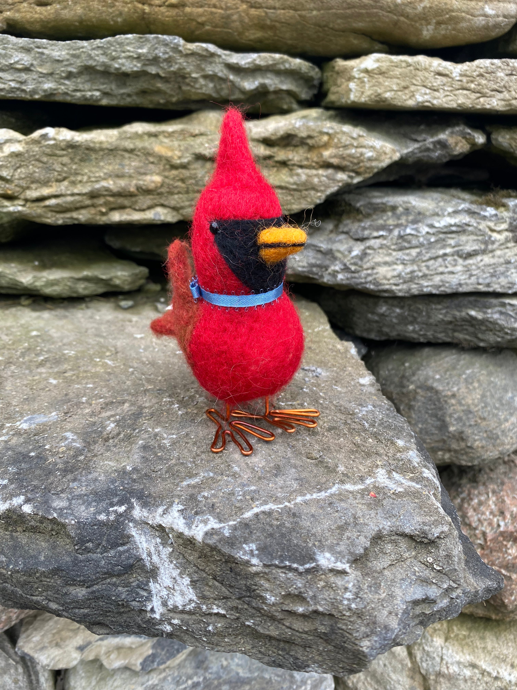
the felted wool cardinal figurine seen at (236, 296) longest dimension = 12.0 cm
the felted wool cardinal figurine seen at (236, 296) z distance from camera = 21.5 cm
